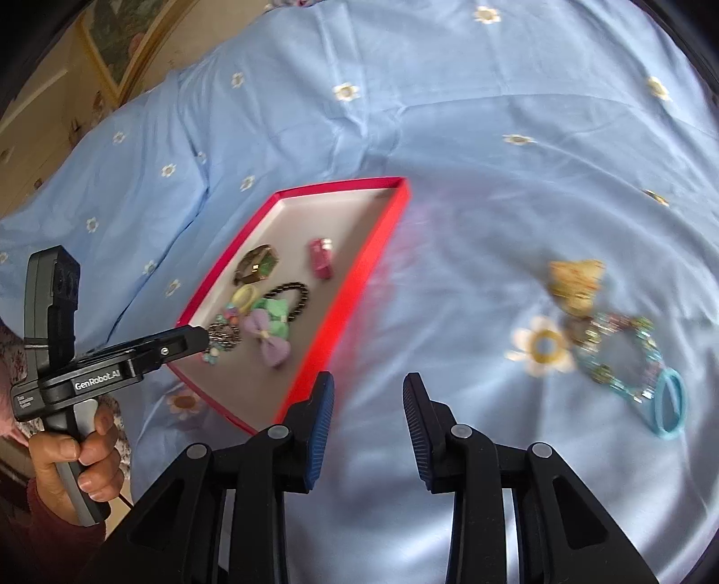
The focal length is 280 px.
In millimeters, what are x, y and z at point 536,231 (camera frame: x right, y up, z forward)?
(149, 66, 201)

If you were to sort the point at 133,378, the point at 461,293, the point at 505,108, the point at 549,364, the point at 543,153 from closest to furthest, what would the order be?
the point at 133,378, the point at 549,364, the point at 461,293, the point at 543,153, the point at 505,108

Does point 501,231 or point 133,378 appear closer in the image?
point 133,378

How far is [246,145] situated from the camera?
57.1cm

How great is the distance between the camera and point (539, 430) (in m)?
0.117

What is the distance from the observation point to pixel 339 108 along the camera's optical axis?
426 millimetres

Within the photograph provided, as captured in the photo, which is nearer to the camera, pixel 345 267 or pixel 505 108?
pixel 345 267

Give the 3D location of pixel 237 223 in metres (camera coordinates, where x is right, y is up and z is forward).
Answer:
(-0.245, 0.161, 0.474)

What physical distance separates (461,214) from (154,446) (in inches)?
15.26

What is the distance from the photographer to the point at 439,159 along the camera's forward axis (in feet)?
1.041

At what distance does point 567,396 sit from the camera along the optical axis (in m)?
0.122

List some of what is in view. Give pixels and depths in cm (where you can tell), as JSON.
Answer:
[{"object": "blue bedsheet", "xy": [450, 112], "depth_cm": 36.1}, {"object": "red box", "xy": [373, 252], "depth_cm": 24.3}, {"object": "beaded bracelet", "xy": [623, 360]}]

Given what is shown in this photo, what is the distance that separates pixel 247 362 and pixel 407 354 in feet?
0.491

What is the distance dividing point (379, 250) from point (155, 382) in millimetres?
313

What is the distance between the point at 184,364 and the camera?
0.878 feet

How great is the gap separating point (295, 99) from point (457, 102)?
33.3cm

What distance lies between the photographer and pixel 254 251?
333 millimetres

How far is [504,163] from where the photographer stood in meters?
0.265
